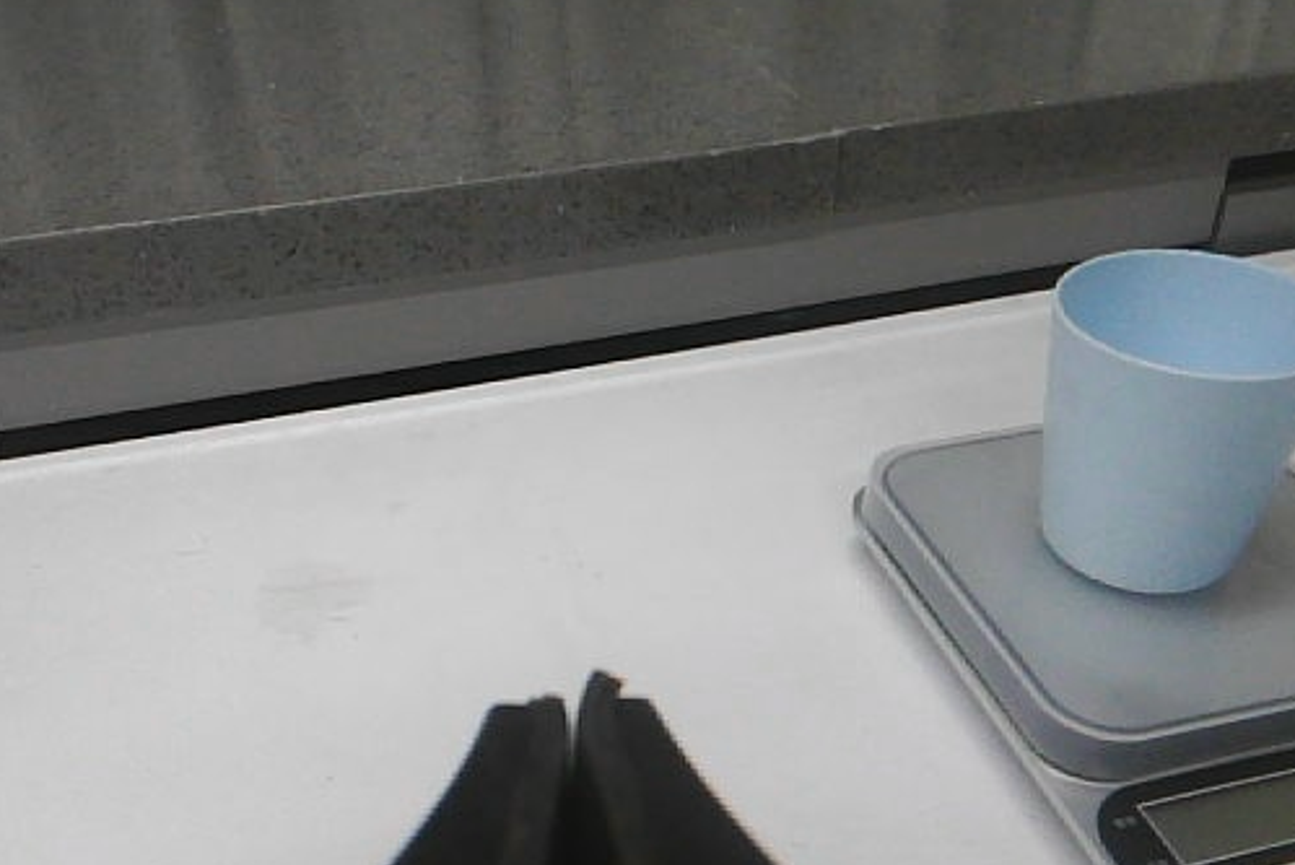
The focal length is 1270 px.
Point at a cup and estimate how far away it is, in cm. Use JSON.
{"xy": [1156, 515], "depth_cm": 36.8}
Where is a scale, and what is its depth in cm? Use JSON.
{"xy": [1208, 731], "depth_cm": 34.9}
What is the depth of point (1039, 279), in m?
0.643
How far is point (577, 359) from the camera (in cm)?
59.8
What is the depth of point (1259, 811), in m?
0.341
